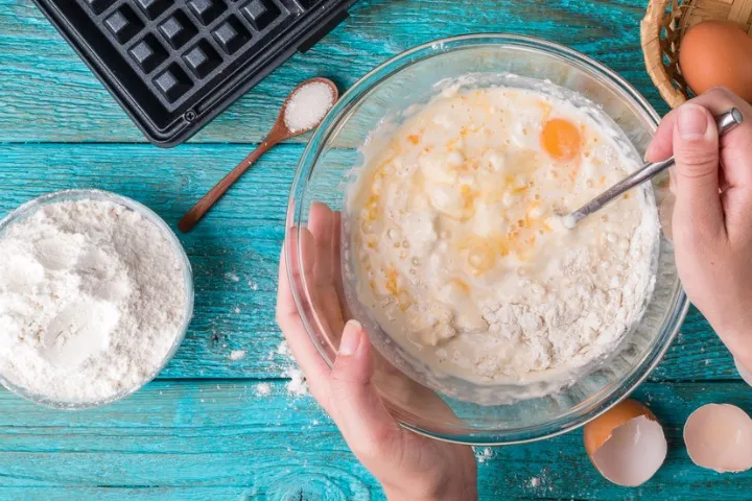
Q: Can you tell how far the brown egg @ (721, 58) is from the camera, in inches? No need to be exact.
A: 20in
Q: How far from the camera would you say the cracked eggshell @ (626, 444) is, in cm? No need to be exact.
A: 55cm
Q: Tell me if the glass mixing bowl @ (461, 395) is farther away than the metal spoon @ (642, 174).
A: yes
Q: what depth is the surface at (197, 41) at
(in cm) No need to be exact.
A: 54cm
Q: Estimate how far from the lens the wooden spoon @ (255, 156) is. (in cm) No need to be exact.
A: 57cm
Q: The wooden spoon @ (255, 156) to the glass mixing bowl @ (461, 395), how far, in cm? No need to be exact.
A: 20cm
